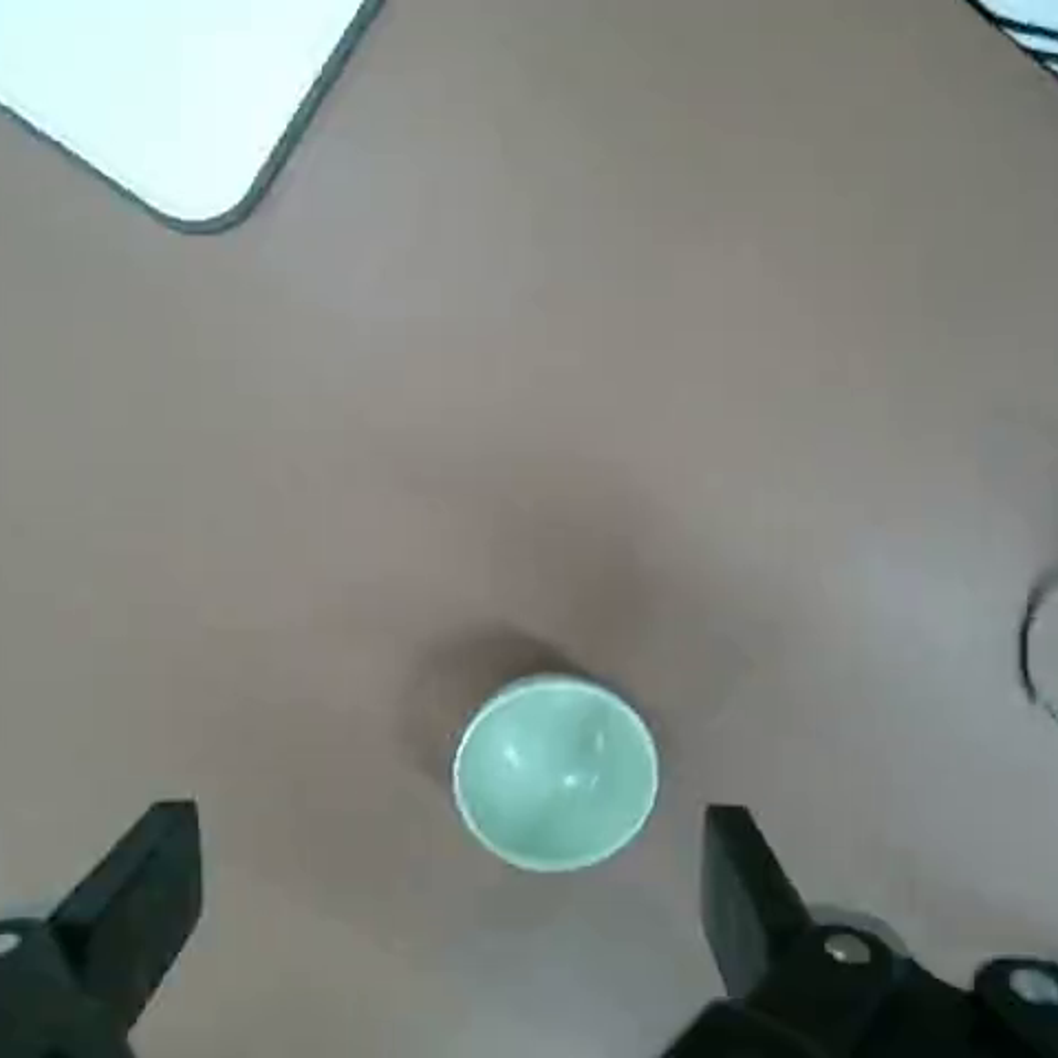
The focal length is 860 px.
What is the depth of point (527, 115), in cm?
48.0
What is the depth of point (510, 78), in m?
0.476
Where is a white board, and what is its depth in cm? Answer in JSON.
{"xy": [148, 78], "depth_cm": 46.6}
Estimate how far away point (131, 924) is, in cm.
11.5
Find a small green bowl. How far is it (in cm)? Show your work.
Position in the image: (558, 774)
Endpoints: (452, 773), (657, 773)
Size in pixels = 657 - 452 = 205 px
True size ≈ 12.3 cm
Distance from the camera = focal length × true size / size in pixels = 860 × 12.3 / 205 = 51.6 cm
